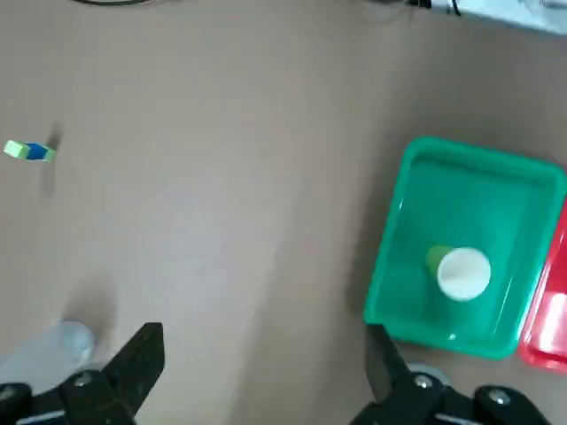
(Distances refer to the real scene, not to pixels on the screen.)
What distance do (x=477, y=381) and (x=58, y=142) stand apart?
2.787ft

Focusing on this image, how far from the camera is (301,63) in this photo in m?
0.565

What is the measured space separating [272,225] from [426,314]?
1.022 feet

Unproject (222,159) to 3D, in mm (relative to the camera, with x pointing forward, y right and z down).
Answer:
(586, -106, -98)

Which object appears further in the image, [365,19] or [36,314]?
[36,314]

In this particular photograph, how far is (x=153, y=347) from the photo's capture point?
0.131 metres

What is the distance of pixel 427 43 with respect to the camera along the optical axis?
21.75 inches

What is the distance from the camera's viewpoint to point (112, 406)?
0.079 metres

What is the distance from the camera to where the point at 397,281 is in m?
0.594

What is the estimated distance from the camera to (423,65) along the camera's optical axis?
1.826ft

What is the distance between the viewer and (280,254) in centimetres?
59.9

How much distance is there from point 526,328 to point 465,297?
18.2 cm

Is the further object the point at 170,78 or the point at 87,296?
the point at 87,296

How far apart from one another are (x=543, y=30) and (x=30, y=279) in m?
0.971

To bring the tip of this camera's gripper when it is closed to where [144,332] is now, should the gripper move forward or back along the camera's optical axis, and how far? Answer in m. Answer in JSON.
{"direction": "back", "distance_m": 0.027}

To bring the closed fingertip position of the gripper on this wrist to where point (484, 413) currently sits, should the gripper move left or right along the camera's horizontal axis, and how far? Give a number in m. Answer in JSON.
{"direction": "right", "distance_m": 0.059}

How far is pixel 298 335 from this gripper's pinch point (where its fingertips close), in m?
0.484

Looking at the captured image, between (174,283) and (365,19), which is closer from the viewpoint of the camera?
(365,19)

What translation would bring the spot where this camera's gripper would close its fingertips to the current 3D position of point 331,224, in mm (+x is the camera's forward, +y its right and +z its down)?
(433, 88, -39)

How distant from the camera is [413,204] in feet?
1.904

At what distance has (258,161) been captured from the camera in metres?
0.584

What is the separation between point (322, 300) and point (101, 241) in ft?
1.338

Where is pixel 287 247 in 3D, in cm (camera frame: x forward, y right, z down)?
(59.7, 0.4, 5.2)

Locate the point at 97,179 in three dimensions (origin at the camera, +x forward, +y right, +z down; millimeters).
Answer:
(599, -328, -67)

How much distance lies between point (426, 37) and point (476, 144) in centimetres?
19.2
